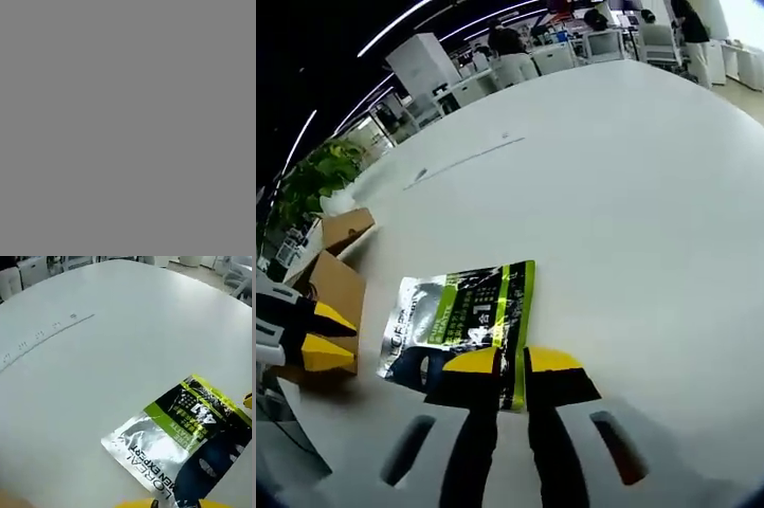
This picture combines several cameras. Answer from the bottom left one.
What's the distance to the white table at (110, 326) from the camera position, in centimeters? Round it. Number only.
33
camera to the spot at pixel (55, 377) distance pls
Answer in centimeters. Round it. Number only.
26
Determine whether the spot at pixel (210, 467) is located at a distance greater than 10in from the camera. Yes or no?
No
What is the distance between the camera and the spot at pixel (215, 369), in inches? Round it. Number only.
10
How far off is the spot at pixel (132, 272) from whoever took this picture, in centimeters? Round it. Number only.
60
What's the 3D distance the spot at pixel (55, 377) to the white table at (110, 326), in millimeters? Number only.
141
